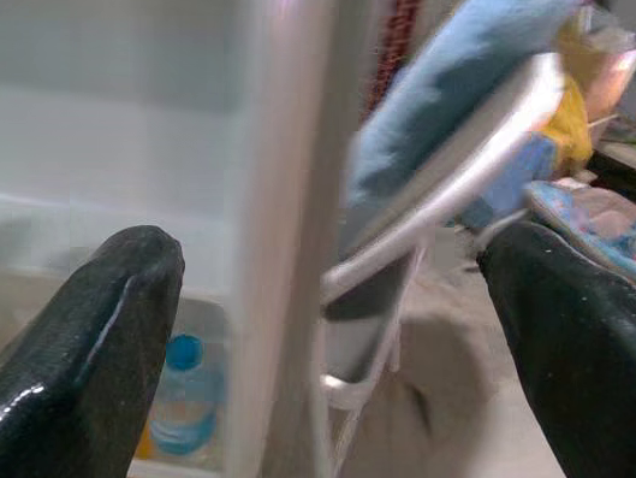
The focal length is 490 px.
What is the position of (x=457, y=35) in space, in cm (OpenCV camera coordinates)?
(13.2, -19.3, 46.0)

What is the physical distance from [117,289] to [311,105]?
0.494ft

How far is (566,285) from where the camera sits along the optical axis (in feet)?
0.249

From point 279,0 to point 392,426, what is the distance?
93.7cm

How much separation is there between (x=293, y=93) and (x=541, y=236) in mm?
128

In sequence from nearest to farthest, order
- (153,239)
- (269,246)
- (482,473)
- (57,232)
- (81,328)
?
(81,328)
(153,239)
(269,246)
(57,232)
(482,473)

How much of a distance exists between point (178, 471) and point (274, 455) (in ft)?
0.305

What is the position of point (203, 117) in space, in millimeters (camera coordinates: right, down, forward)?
(-65, -69, 273)

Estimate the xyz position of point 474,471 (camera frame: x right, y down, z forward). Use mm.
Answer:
(291, 434, 935)

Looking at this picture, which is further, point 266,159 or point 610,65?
point 610,65

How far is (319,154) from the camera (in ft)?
0.730

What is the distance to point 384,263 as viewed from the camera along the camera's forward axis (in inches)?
15.18

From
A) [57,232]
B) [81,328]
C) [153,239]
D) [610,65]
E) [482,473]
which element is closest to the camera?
[81,328]

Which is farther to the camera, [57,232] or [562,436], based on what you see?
[57,232]

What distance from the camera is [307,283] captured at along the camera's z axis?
0.923ft

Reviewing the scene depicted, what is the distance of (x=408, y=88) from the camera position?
0.499 meters

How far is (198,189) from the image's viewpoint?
11.94 inches

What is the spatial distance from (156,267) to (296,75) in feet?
0.432

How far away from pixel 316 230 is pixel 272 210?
0.035 meters

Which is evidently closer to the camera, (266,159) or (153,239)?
(153,239)

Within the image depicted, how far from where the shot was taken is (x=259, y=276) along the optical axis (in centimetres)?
25.2

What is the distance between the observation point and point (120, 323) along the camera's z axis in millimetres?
67

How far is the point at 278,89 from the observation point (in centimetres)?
19.0
